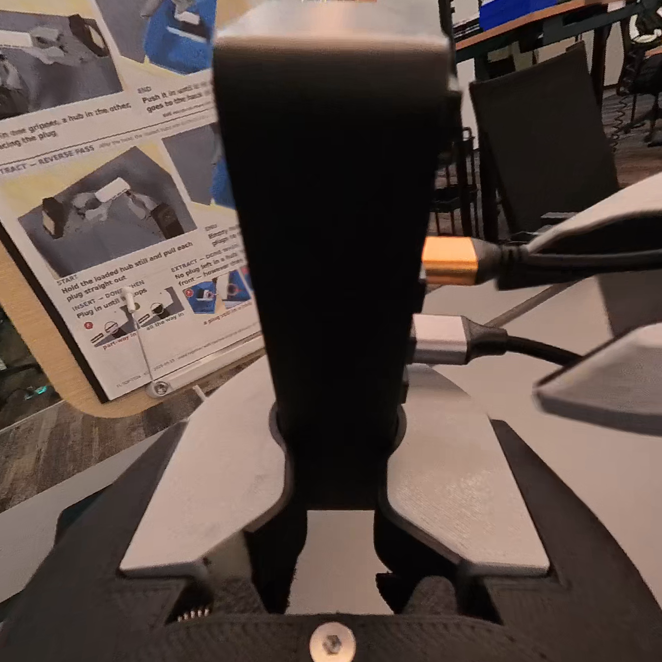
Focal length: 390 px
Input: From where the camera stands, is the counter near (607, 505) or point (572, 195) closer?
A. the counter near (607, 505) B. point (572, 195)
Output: A
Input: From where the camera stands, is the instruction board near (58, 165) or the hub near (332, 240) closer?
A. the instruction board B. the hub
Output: B
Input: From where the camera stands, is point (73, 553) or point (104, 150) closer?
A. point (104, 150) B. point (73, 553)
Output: B
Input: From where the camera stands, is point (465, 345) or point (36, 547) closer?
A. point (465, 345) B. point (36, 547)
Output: A
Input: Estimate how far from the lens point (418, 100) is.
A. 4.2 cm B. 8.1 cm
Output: A
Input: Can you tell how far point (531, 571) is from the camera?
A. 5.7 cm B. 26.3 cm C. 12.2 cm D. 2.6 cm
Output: A
